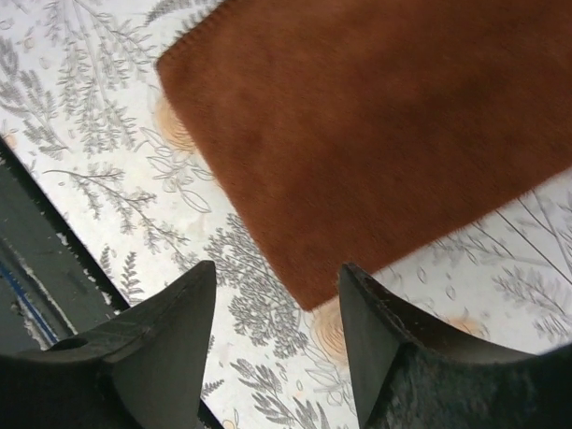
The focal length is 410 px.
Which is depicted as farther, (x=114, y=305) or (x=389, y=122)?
(x=114, y=305)

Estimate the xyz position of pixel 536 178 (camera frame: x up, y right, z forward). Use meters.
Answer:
(0.015, 0.103, 0.167)

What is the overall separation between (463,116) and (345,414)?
165 mm

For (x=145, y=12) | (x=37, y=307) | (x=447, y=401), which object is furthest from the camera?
(x=37, y=307)

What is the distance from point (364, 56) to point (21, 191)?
0.240m

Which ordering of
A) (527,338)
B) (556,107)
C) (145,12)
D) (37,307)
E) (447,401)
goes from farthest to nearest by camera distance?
(37,307)
(145,12)
(527,338)
(556,107)
(447,401)

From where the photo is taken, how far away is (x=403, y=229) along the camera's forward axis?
18.8 cm

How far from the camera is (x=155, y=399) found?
76mm

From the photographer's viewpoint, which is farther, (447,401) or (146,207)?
(146,207)

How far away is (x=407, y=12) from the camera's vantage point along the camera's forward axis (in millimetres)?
174

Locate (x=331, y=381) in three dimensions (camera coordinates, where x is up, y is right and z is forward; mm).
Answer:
(-92, 25, 222)

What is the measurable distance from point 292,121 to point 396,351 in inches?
5.61

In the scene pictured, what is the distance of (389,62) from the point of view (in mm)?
179

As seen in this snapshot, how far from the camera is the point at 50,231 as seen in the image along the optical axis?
0.268m

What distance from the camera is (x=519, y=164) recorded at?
0.553ft

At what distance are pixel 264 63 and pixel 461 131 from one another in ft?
0.317

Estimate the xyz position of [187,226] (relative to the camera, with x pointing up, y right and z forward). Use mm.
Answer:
(-7, -58, 236)

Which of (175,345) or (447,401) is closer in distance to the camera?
(447,401)

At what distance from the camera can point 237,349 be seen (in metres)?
0.237

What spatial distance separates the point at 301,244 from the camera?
0.670 feet

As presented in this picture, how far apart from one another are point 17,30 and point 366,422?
0.298 m

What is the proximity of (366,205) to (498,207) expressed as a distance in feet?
0.182

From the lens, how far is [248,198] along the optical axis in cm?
21.0
